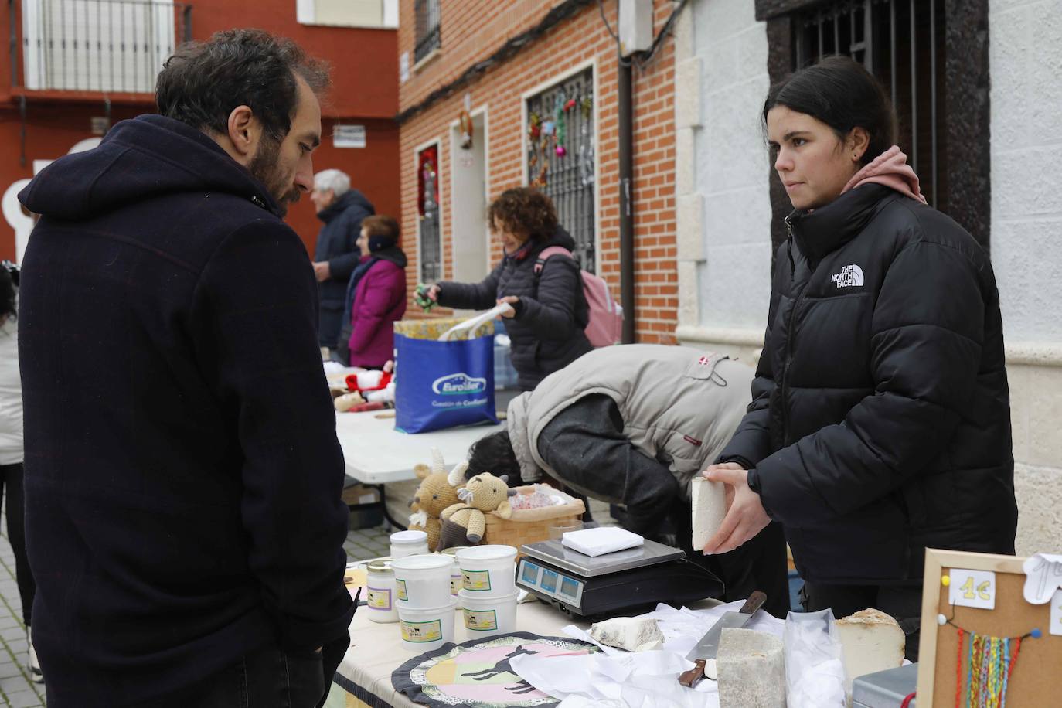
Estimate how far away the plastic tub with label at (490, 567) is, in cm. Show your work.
Endpoints: (455, 554), (517, 554)
Physical span ≈ 12.2 cm
Span in pixels = 517 - 455 = 62 px
Focal length ≈ 1050 px
Depth = focal length · physical span / span in pixels = 1050 · 12.2 / 62 = 206.6 cm
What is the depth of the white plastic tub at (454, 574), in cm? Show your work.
Endpoints: (444, 549), (458, 595)
Physical span ≈ 10.7 cm
Span in pixels = √((458 - 444)² + (595 - 549)²) = 48 px
Depth = focal length · physical span / span in pixels = 1050 · 10.7 / 48 = 234.1 cm
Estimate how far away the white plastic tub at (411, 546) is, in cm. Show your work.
Endpoints: (389, 544), (428, 544)
Physical span ≈ 9.2 cm
Span in pixels = 428 - 389 = 39 px
Depth = focal length · physical span / span in pixels = 1050 · 9.2 / 39 = 247.7 cm
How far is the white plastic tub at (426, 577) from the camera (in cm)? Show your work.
Endpoints: (391, 563), (454, 563)
Physical span ≈ 12.4 cm
Span in pixels = 454 - 391 = 63 px
Depth = focal length · physical span / span in pixels = 1050 · 12.4 / 63 = 206.7 cm
